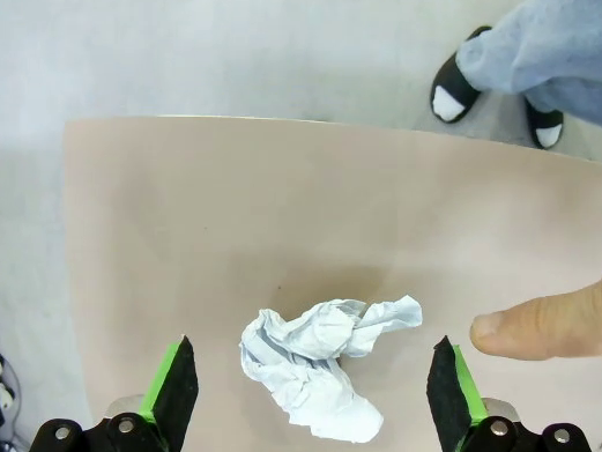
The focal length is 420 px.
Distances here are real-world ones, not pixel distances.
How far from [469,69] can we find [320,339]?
2.789ft

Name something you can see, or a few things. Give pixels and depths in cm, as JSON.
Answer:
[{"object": "paper ball", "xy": [316, 369], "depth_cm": 14.8}]

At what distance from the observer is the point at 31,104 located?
1.004 meters

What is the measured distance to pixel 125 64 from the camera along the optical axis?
0.974m

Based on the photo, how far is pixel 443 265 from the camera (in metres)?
0.174

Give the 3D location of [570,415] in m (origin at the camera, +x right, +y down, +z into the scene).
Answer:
(0.158, 0.107, 0.191)

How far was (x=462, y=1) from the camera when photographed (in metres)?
0.903

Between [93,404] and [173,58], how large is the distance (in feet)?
3.124

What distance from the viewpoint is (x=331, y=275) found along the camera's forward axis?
177mm

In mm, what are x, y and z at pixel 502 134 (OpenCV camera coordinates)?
(509, -236, 968)

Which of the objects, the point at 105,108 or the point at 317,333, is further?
the point at 105,108

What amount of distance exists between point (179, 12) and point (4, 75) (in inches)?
23.35

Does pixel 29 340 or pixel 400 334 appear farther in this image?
pixel 29 340

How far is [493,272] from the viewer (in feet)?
0.571

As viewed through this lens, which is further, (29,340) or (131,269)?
(29,340)

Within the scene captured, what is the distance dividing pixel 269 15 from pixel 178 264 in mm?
927

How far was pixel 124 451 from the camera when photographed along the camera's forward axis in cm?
8.4

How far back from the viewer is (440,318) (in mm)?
179
